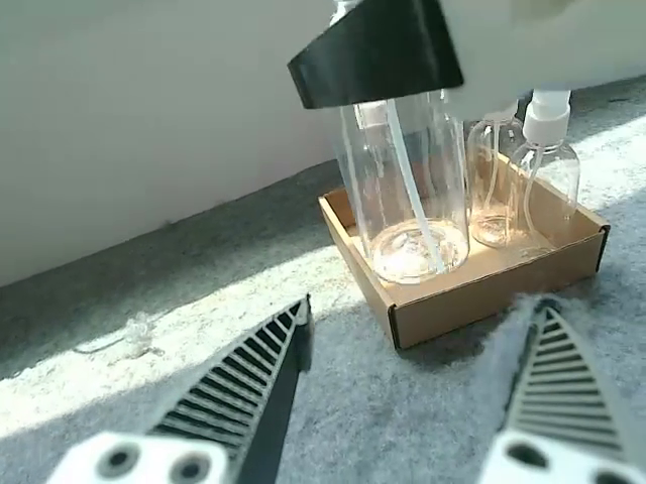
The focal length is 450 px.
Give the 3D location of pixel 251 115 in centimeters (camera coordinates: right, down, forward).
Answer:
(-7.3, -12.9, 46.6)

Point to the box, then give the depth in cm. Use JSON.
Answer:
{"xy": [474, 292], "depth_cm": 28.5}

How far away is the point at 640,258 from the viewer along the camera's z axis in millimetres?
319

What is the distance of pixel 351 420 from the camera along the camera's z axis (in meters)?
0.27

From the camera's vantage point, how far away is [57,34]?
373mm

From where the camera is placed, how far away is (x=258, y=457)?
9.0cm

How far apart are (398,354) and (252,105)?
29.2 centimetres

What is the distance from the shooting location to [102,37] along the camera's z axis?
38.5 centimetres

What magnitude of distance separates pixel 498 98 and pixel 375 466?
0.708 ft

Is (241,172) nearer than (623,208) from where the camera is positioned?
No

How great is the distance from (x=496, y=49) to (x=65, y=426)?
1.149 feet

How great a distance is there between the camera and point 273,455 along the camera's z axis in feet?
0.33

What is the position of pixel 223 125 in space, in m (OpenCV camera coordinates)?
(-0.101, -0.117, 0.462)

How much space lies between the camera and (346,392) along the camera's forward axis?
286mm

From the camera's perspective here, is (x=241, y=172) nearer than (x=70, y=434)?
No

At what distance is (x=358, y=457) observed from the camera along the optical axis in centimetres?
25.3

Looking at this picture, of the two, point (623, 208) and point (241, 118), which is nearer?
point (623, 208)

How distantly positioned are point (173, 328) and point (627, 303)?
1.068ft
